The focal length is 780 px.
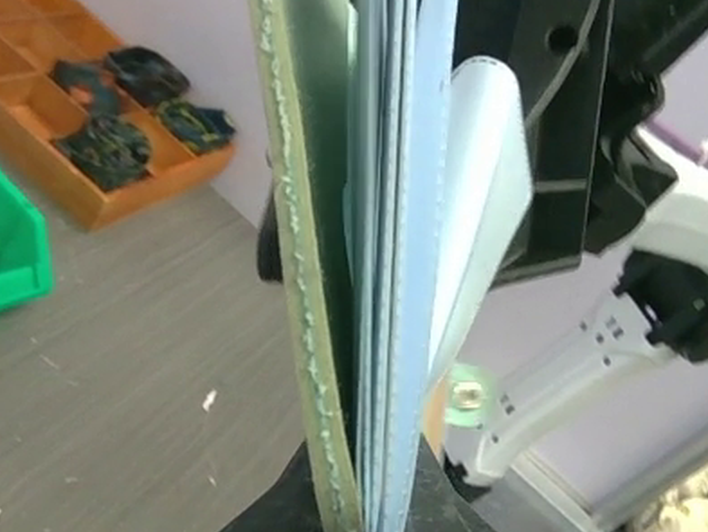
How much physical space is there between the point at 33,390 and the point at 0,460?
7.3 centimetres

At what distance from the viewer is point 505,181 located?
0.173m

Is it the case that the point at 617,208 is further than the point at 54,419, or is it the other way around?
the point at 54,419

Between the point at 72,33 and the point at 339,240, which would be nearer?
the point at 339,240

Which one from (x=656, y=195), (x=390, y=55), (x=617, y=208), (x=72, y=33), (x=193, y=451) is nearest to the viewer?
(x=390, y=55)

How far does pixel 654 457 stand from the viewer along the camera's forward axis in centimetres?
92.4

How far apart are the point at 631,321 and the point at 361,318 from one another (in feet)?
1.716

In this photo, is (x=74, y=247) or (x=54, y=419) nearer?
(x=54, y=419)

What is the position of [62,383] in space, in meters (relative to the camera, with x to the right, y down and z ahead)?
(-0.245, 0.099, 0.653)

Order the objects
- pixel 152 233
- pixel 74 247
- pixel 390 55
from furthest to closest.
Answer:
1. pixel 152 233
2. pixel 74 247
3. pixel 390 55

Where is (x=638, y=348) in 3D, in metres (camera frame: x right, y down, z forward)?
(0.212, 0.062, 0.569)

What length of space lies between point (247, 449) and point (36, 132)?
0.376 metres

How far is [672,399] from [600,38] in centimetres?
77.4

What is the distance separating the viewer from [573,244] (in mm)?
228

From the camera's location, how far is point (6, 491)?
1.827 ft

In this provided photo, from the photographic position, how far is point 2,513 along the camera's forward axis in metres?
0.544

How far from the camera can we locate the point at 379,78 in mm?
93

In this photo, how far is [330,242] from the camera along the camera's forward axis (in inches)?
3.87

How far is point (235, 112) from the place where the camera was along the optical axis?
994mm

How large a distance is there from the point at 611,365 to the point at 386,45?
0.537 metres

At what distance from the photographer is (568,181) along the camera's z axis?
0.224m

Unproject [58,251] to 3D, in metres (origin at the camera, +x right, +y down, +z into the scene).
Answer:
(-0.283, -0.013, 0.759)

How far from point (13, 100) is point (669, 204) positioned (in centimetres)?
70.3
